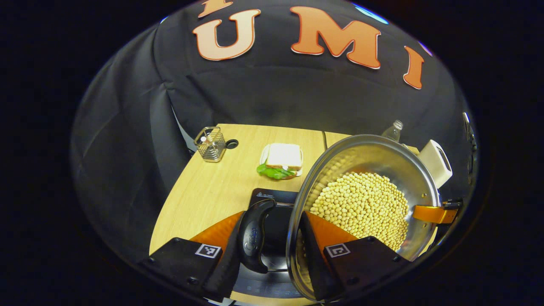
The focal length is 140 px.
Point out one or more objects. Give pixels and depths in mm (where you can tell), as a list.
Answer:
- black side handle (255, 238): 92 mm
- induction cooktop (283, 195)
- pot (374, 170): 172 mm

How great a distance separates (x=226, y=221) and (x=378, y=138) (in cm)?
21.7

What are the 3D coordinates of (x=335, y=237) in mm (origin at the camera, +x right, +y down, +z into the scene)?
(49, 71, 78)

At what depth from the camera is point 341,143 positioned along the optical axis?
13.7 cm

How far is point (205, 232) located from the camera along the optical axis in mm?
85

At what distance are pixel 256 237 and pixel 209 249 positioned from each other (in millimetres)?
46

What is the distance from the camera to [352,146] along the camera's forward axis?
14.5 cm

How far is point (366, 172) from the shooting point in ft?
0.57

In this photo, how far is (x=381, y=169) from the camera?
166 mm

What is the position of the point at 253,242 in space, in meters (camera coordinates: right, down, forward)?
(-0.014, 0.079, 0.088)

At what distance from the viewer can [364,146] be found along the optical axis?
0.488ft

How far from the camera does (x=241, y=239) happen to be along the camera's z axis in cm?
8.7

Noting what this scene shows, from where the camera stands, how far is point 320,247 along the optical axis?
69 millimetres
